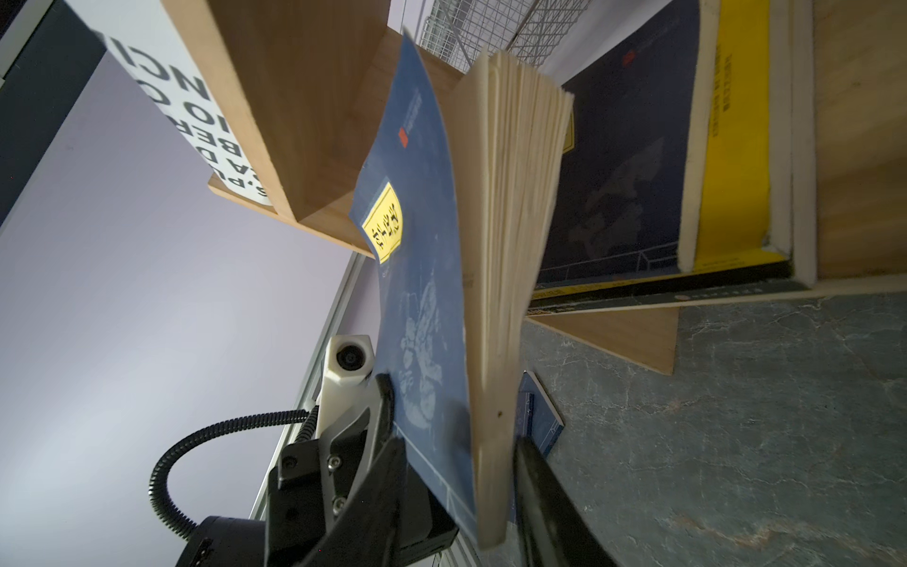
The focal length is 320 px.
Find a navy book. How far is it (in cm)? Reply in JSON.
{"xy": [615, 223], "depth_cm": 16.7}
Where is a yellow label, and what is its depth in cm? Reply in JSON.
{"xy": [382, 225], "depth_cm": 15.8}
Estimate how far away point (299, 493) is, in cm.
17.2
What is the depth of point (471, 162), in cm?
8.1
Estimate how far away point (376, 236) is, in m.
0.167
